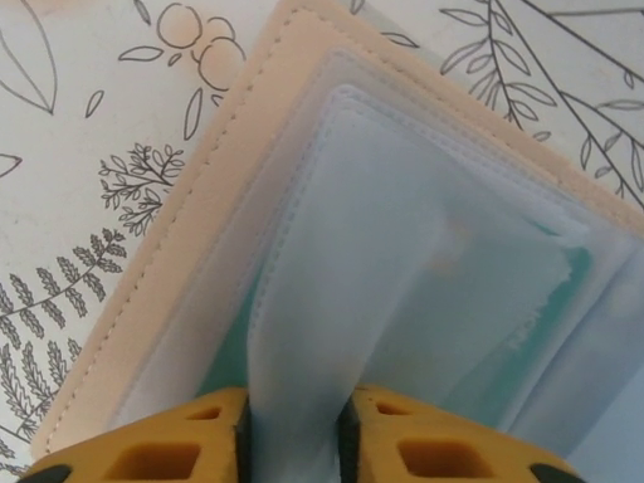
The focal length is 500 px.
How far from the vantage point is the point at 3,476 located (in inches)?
4.05

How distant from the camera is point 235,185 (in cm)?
9.4

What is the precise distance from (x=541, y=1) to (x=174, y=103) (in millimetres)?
70

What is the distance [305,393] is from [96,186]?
5.7 cm

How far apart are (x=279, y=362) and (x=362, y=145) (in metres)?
0.044

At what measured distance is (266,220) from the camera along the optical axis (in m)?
0.094

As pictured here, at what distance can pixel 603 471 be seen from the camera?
106 mm

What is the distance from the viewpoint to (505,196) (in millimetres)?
93

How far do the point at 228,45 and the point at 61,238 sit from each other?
50 millimetres

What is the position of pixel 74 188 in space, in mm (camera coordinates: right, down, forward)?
(-48, -10, 94)

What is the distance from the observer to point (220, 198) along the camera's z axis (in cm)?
9.5

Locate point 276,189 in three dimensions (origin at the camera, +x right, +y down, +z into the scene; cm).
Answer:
(-0.9, -1.0, 9.4)

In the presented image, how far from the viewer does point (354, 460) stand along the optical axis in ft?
0.264

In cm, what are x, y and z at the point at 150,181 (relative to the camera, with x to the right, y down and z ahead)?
(-3.3, -1.2, 9.4)

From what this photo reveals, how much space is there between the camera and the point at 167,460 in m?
0.072

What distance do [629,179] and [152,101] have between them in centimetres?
9.1

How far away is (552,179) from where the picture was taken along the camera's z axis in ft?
0.311
